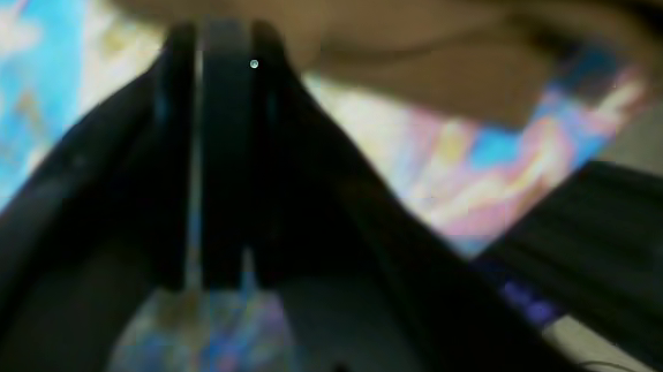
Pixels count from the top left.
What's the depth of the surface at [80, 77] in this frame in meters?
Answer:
0.16 m
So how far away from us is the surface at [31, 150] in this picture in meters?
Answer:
0.16 m
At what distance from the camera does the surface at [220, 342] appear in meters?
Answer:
0.19 m
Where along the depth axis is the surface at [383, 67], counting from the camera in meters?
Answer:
0.18 m
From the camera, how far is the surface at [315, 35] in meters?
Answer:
0.17 m
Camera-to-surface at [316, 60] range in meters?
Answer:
0.17 m
